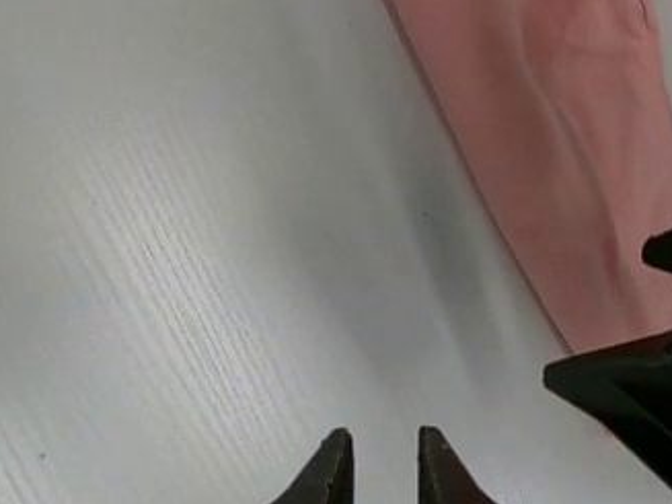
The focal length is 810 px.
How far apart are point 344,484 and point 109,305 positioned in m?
0.15

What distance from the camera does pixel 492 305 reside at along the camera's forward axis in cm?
34.6

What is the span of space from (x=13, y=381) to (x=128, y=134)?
3.23 inches

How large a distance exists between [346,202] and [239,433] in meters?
0.09

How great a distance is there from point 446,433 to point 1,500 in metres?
0.18

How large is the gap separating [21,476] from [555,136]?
25.5cm

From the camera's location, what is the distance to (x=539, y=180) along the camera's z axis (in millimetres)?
352

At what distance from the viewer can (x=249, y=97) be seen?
27.7 cm

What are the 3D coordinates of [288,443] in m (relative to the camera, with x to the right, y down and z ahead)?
(-0.018, 0.071, 0.289)

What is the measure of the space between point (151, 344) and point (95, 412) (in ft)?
0.09

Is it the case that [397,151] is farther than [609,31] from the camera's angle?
No

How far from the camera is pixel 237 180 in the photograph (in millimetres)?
275

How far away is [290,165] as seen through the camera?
0.29 metres

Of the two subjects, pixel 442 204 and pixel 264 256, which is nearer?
pixel 264 256

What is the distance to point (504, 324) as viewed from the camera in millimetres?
351

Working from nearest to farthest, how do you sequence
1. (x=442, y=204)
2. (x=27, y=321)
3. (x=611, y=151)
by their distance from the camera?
(x=27, y=321), (x=442, y=204), (x=611, y=151)

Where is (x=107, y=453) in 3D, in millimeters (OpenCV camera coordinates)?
(-73, 64, 252)

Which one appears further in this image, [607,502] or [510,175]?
[607,502]

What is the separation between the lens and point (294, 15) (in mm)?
285

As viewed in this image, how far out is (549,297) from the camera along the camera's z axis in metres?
0.36

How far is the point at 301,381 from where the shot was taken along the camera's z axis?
11.49 inches

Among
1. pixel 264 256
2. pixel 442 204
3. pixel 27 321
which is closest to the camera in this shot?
pixel 27 321

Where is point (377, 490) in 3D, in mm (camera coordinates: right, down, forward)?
(16, 96, 313)
